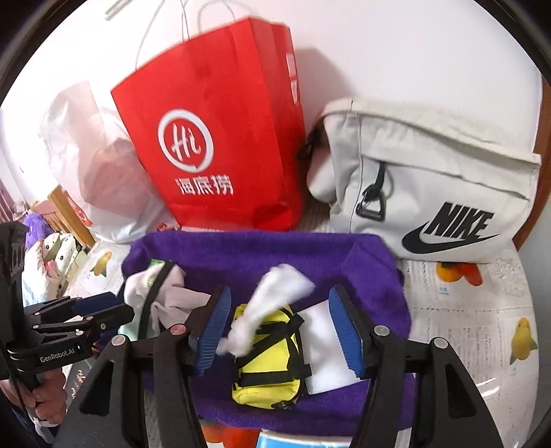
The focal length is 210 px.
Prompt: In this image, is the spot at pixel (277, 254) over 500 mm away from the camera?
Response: No

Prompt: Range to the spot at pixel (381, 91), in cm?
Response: It's 22.4 cm away.

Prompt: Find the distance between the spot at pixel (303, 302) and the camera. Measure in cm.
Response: It's roughly 22.2 cm from the lens.

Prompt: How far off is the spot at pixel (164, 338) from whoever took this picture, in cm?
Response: Roughly 6.3 cm.

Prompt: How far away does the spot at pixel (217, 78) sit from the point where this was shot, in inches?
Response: Depth: 6.1 in.

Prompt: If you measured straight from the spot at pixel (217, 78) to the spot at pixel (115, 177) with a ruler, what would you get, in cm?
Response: Estimated: 24.6 cm.

